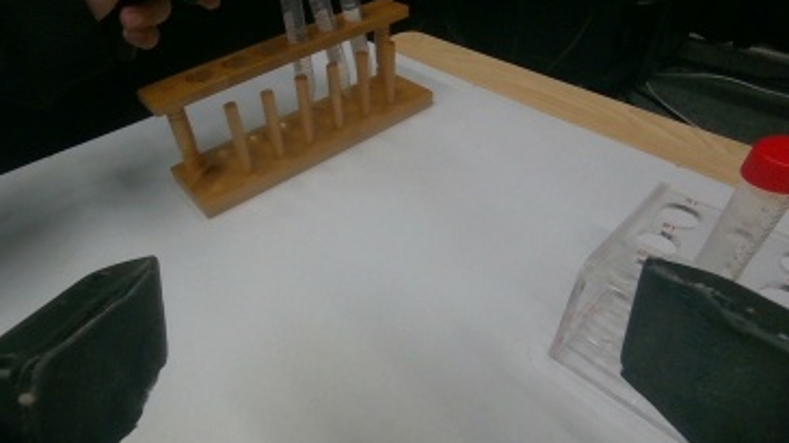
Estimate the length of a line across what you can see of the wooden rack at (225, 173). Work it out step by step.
Physical size ~ 20.0 cm
Edge pixels: (180, 151), (394, 65)
Size in pixels = sqrt((394 - 180)**2 + (151 - 65)**2) = 231 px
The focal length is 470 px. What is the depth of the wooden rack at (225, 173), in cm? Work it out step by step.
Depth = focal length * physical size / size in pixels = 470 * 20.0 / 231 = 40.7 cm
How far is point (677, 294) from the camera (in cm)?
7.5
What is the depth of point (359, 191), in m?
0.370
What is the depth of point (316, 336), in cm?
27.8
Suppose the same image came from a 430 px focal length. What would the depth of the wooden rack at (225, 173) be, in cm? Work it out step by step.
Depth = focal length * physical size / size in pixels = 430 * 20.0 / 231 = 37.2 cm
